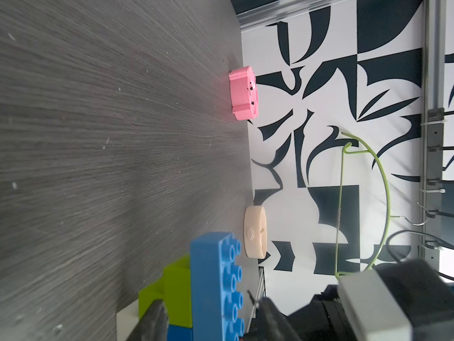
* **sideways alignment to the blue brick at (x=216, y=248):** Right: 0.4 cm
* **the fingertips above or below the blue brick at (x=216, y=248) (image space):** Below
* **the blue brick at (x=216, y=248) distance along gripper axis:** 2.7 cm
